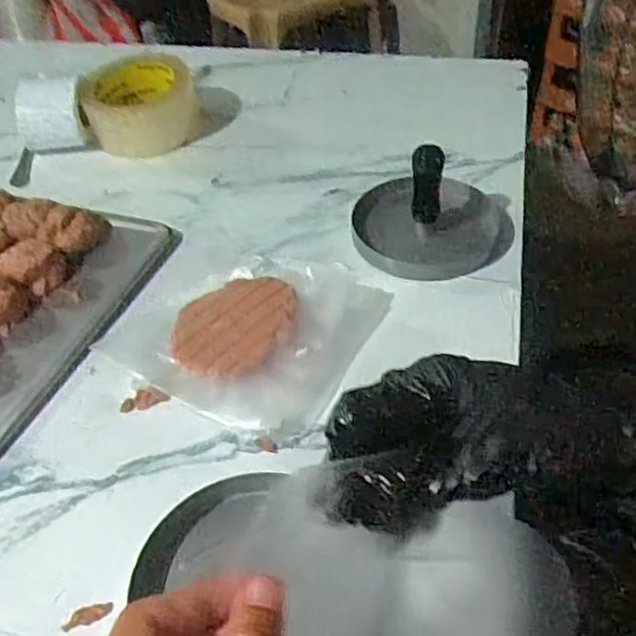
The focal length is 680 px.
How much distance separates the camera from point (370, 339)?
0.443m

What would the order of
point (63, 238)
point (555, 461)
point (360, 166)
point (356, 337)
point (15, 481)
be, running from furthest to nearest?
point (360, 166) → point (63, 238) → point (356, 337) → point (15, 481) → point (555, 461)

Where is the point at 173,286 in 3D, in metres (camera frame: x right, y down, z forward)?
(-0.101, -0.022, 0.472)

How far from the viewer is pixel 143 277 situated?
49.1cm

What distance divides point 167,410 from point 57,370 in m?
0.088

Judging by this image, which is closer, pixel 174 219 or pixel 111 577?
pixel 111 577

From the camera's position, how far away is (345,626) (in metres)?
0.319

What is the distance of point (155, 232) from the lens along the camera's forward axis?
0.526 m

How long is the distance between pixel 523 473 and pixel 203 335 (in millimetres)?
240

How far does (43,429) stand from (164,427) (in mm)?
75

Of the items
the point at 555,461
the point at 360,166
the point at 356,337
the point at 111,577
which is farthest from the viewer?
the point at 360,166

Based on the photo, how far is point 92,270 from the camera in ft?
1.625

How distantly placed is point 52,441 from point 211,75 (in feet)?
1.522

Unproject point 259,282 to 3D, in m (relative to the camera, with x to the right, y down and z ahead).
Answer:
(-0.039, -0.024, 0.457)

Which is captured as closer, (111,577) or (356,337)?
(111,577)

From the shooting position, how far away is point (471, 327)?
0.454m

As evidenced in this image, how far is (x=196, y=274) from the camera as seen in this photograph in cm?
47.6

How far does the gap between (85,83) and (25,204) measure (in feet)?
0.508

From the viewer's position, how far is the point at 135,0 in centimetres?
155.3

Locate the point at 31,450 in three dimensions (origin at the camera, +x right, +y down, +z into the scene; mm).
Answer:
(-169, 78, 398)

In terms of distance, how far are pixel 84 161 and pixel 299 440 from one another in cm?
36.9

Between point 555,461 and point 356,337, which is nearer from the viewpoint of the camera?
point 555,461

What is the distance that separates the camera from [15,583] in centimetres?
34.1
